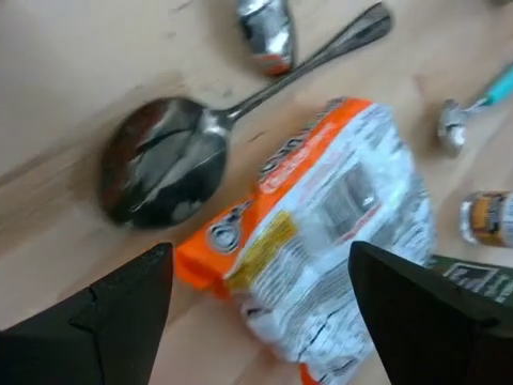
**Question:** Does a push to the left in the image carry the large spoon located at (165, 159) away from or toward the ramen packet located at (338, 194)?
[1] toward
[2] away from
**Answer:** 2

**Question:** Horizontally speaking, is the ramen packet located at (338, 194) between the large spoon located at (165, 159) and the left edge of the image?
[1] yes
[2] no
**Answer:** 2

